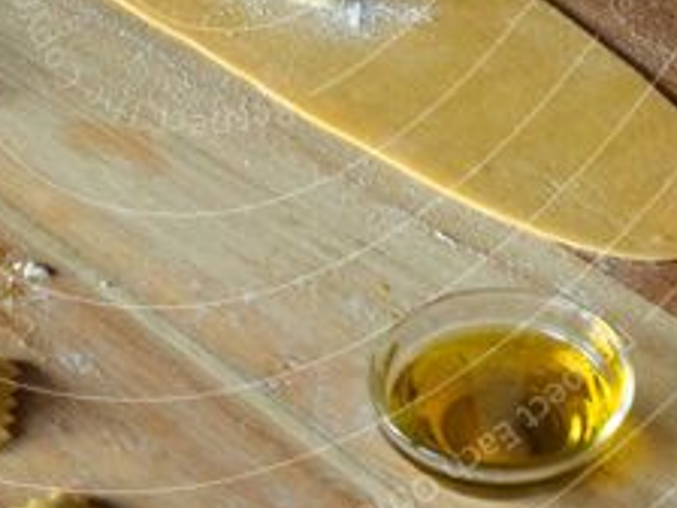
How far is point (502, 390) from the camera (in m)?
0.936
